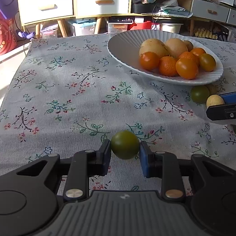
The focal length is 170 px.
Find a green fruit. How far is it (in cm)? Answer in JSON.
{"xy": [125, 144], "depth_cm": 11.7}
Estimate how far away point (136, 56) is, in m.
0.24
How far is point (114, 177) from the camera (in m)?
0.12
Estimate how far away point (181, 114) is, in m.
0.17
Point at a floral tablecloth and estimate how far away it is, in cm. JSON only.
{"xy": [75, 95], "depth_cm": 18.1}
